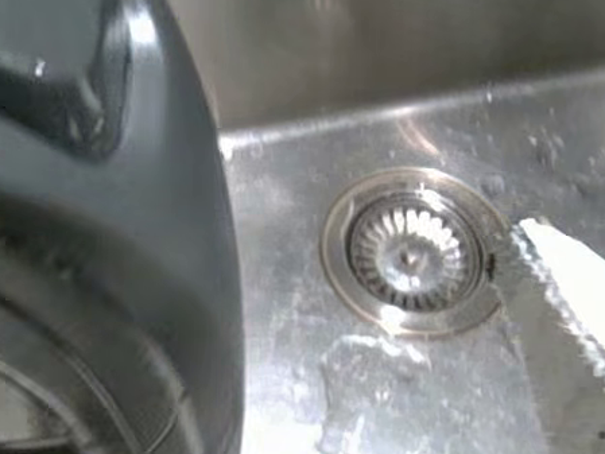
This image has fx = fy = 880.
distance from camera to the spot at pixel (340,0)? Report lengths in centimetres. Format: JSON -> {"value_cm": 49.8}
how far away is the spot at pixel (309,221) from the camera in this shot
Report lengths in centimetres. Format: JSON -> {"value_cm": 56.1}
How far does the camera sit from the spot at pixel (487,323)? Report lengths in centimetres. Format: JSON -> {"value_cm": 54.6}
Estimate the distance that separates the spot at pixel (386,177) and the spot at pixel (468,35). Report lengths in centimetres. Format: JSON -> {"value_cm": 9.7}
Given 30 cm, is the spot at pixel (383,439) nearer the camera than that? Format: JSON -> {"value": false}
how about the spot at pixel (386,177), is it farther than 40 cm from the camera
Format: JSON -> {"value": true}
